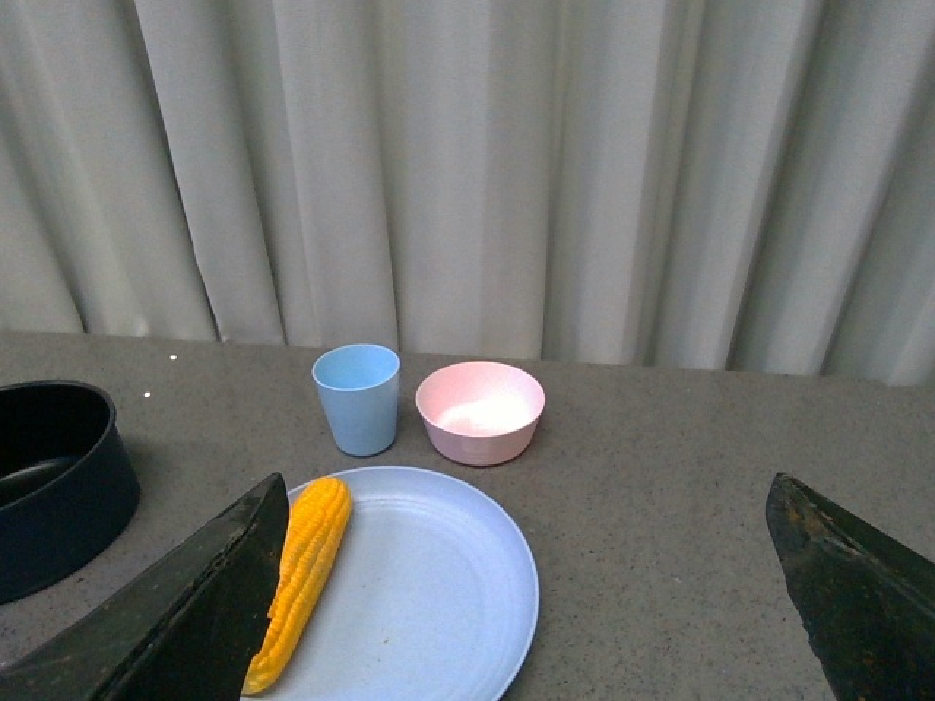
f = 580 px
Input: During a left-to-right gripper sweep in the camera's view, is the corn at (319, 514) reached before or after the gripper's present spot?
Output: before
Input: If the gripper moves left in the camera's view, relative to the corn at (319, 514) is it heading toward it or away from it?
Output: toward it
